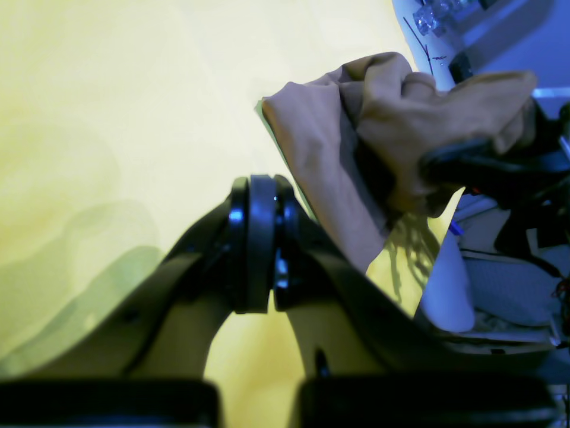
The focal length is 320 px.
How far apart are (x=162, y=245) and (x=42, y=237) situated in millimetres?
55

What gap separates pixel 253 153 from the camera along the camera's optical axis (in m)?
0.24

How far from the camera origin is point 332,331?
0.239 ft

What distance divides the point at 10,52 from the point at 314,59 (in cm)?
27.2

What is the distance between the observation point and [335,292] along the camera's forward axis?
72 mm

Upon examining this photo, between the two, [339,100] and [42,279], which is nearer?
[42,279]

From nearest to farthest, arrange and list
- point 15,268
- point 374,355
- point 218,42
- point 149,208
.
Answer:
point 374,355
point 15,268
point 149,208
point 218,42

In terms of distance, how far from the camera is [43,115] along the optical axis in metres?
0.14

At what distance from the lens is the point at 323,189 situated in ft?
0.88

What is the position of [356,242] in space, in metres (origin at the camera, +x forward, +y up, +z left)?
(0.283, -0.024, -0.060)

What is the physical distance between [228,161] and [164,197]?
0.188ft

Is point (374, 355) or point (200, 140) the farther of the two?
point (200, 140)

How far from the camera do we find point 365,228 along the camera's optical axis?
11.94 inches

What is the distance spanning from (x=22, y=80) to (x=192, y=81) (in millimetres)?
99

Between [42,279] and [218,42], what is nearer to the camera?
[42,279]

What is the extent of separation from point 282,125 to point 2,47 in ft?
0.56

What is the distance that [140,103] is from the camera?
0.18m

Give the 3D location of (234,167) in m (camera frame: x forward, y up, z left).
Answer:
(0.220, 0.032, 0.035)

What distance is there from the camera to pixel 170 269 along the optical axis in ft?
0.25

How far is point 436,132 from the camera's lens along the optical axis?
0.28m

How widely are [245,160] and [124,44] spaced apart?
0.10m

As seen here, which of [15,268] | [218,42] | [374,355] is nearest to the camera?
[374,355]

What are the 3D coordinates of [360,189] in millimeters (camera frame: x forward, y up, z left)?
(313, 23, -70)
